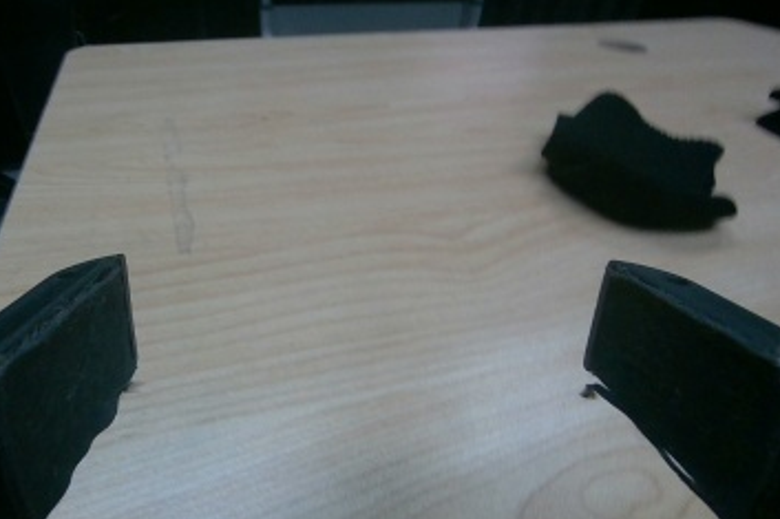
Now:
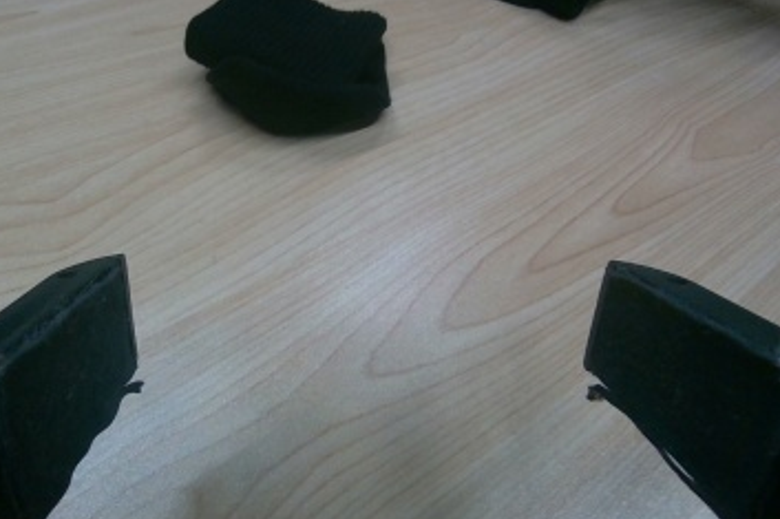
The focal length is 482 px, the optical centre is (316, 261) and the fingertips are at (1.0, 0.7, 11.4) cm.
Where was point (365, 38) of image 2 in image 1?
[707, 161]
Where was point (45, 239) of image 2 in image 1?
[457, 264]
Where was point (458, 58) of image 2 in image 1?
[775, 191]
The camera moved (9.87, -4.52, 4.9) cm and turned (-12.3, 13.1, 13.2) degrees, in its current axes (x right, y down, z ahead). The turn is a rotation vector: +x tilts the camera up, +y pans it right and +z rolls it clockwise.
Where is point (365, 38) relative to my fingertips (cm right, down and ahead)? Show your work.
In image 1: (707, 161)
Lens distortion: small
Without the rotation = (707, 161) rotated by (12.3, -13.1, -13.2) degrees = (534, -3)
Disparity in x = 534 - 365 = 169 px
Pixels from centre = 534 - 316 = 218 px
Depth = (focal length * move right - pixels from centre * move ahead) / disparity = (482 * 9.87 - 218 * 4.9) / 169 = (4757.34 - 1068.2) / 169 = 3689.14 / 169 = 21.8 cm
Right of the camera = (x - centre x) * depth / focal length = (365 - 316) * 21.8 / 482 = 2.2 cm
Down from the camera = (y - centre y) * depth / focal length = (38 - 261) * 21.8 / 482 = -10.1 cm
From the fingertips = (right, down, depth) - fingertips = (2.2, -10.1, 21.8) - (1.0, 0.7, 11.4) = (1.2, -10.8, 10.4) cm
Between the fingers? no
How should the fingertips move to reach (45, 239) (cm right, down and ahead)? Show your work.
In image 1: (457, 264)
Lens distortion: small
Without the rotation = (457, 264) rotated by (12.3, -13.1, -13.2) degrees = (331, 142)
Disparity in x = 331 - 45 = 286 px
Pixels from centre = 331 - 316 = 15 px
Depth = (focal length * move right - pixels from centre * move ahead) / disparity = (482 * 9.87 - 15 * 4.9) / 286 = (4757.34 - 73.5) / 286 = 4683.84 / 286 = 16.4 cm
Right of the camera = (x - centre x) * depth / focal length = (45 - 316) * 16.4 / 482 = -9.2 cm
Down from the camera = (y - centre y) * depth / focal length = (239 - 261) * 16.4 / 482 = -0.7 cm
From the fingertips = (right, down, depth) - fingertips = (-9.2, -0.7, 16.4) - (1.0, 0.7, 11.4) = (-10.2, -1.4, 5.0) cm
Between the fingers? no
